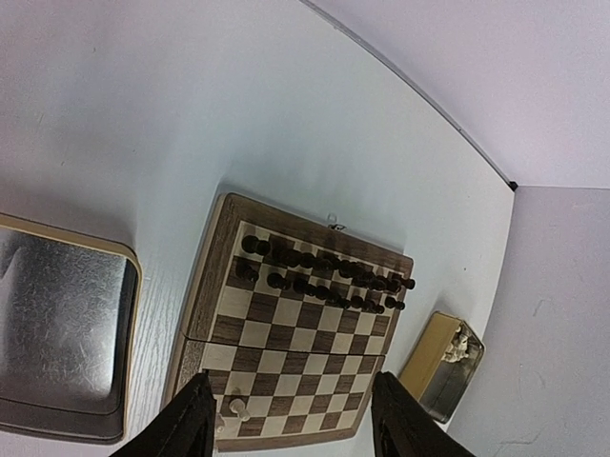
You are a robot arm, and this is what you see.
distance left right from fingers to the board at (301,357)?
right by 0.6 centimeters
Determine if the end effector, advanced 10 centimeters along its pointing direction, would still be short of the board at (301,357).
yep
